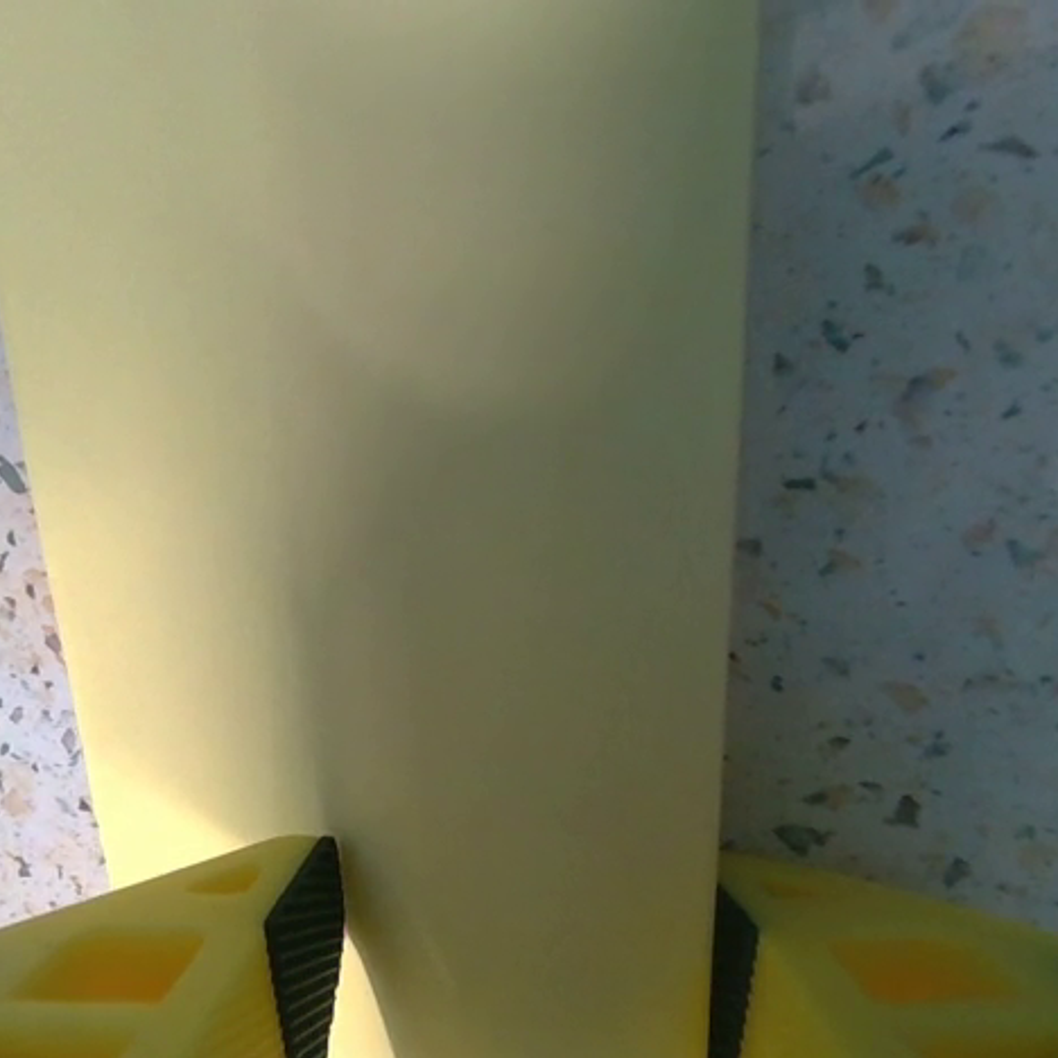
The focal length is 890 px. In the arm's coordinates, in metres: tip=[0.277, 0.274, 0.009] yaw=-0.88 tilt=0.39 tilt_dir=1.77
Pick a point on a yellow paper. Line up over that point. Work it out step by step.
Yellow paper: pixel (369, 283)
Going straight down, the gripper lands at: (509, 880)
Gap right in the picture ≈ -0.011 m
Gap up in the picture ≈ 0.060 m
Picture right, in the arm's axes = (cos(yaw), sin(yaw)) = (cos(-0.88), sin(-0.88)) = (0.637, -0.771)
Picture up, in the arm's axes = (-sin(yaw), cos(yaw)) = (0.771, 0.637)
Move = gap right × picture right + gap up × picture up = -0.011 × (0.637, -0.771) + 0.060 × (0.771, 0.637) = (0.039, 0.047) m
Target = tip + move = (0.277, 0.274) + (0.039, 0.047) = (0.316, 0.321) m
Length of the move = √(0.039² + 0.047²) = 0.061 m
Lined up before moving (within 0.02 m)? 0.061 ≥ 0.02, so no
